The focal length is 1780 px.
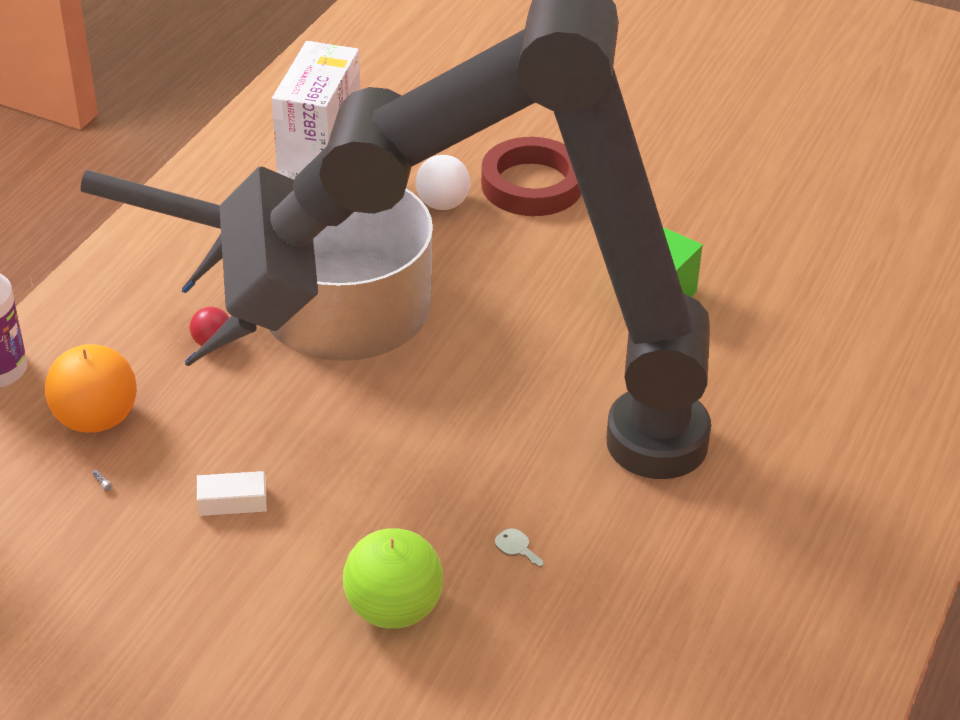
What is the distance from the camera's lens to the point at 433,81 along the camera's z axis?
1373mm

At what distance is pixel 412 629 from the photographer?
144.5cm

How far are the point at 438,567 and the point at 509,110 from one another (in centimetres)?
36.6

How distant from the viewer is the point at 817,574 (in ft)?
4.91

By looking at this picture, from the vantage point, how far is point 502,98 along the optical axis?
52.86 inches

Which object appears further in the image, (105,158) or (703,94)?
(105,158)

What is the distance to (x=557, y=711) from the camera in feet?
4.55

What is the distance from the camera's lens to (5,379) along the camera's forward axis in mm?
1644

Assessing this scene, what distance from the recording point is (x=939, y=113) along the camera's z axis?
6.563 feet

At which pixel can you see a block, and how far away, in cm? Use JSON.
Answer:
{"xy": [231, 493], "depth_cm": 152.3}

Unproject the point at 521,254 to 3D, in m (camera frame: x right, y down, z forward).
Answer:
(0.042, -0.107, 1.803)

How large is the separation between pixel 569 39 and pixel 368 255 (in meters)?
0.55

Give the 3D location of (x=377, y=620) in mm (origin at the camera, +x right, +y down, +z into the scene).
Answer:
(-81, 207, 1413)

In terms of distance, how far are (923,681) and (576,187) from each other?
781 mm

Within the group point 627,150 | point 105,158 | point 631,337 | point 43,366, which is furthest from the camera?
point 105,158

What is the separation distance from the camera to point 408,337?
5.579 feet

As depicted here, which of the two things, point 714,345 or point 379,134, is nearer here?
point 379,134

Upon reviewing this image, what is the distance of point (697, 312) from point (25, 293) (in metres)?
1.44
